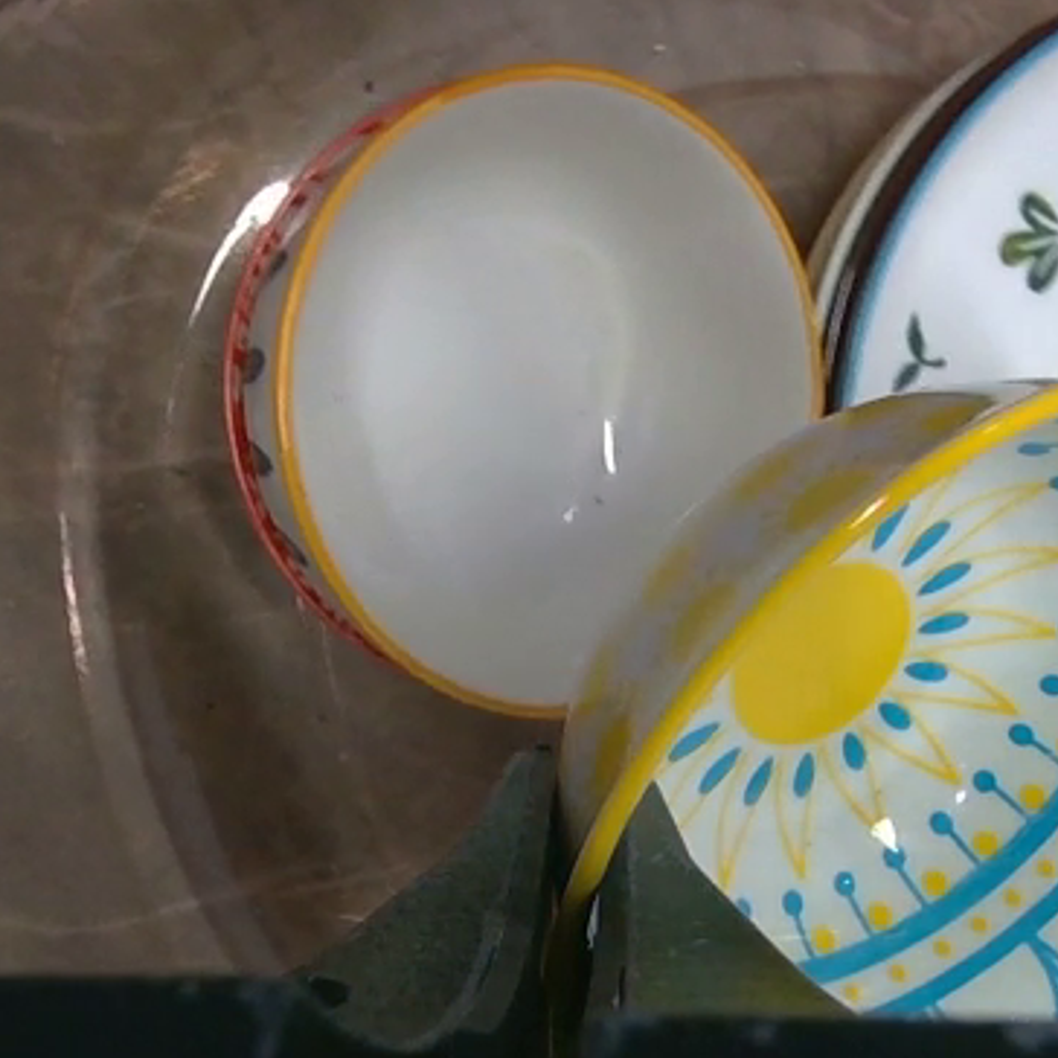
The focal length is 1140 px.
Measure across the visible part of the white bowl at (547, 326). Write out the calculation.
Real span ≈ 10.3 cm
Opposite edges: (328, 583), (716, 138)
Span in the image = √((716 - 328)² + (583 - 138)²) = 590 px
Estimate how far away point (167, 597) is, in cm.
25.5
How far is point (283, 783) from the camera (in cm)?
27.2
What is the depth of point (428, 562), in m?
0.21
